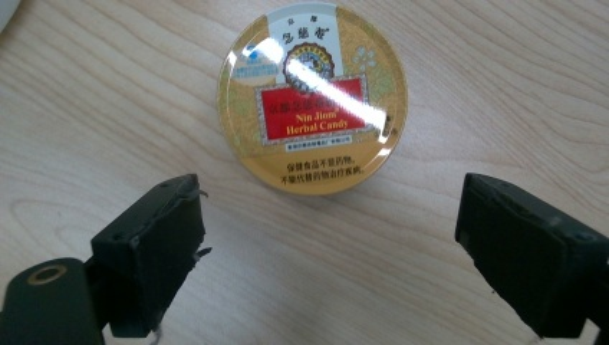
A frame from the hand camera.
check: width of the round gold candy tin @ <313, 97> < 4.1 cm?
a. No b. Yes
a
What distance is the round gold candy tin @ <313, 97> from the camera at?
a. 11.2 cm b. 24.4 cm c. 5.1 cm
a
